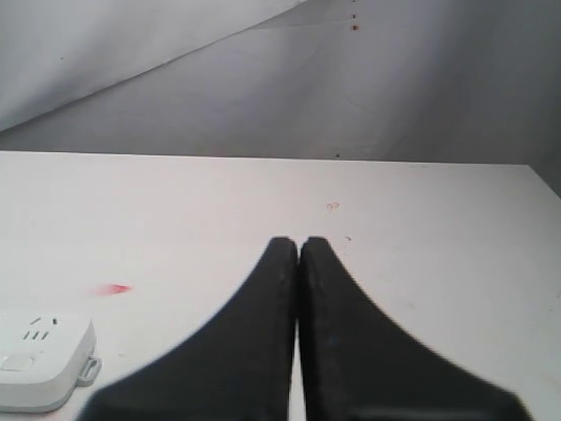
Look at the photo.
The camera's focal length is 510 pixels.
Input: Next target the power strip: what gripper-frame move gets the fingertips there?
[A] left: 0.174 meters, then up: 0.168 meters, then forward: 0.171 meters
[B] left: 0.174 meters, then down: 0.168 meters, then forward: 0.171 meters
[C] right: 0.174 meters, then down: 0.168 meters, then forward: 0.171 meters
[D] right: 0.174 meters, then up: 0.168 meters, then forward: 0.171 meters
Output: [B] left: 0.174 meters, then down: 0.168 meters, then forward: 0.171 meters
